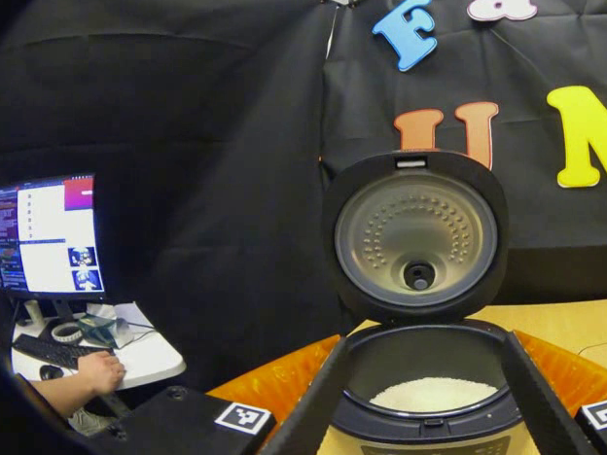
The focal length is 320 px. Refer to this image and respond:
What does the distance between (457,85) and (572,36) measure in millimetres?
381

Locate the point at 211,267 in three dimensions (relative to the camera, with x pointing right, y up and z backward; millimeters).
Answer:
(-284, -133, -894)

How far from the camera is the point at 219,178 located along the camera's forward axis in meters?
0.90

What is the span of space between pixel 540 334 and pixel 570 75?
72.0cm

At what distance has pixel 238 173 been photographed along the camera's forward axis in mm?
923

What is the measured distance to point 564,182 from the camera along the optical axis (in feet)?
1.70

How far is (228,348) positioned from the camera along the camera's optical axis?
90.7 cm

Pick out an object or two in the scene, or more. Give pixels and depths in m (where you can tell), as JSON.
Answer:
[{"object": "lit monitor", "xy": [43, 235]}, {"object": "cooker", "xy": [431, 431], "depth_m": 0.167}, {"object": "keyboard", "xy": [51, 351]}]

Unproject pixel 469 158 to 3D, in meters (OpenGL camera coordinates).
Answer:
(0.162, 0.079, -0.267)

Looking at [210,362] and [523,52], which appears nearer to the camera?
[523,52]

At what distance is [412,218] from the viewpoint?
329 millimetres

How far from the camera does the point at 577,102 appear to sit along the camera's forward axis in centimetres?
45.0

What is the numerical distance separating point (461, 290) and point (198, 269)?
0.75 m

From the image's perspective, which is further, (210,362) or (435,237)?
(210,362)

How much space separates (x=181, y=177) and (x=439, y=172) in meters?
0.76

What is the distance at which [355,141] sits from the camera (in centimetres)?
93.3

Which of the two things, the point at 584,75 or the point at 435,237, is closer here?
the point at 435,237

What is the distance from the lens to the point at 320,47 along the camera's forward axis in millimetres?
999
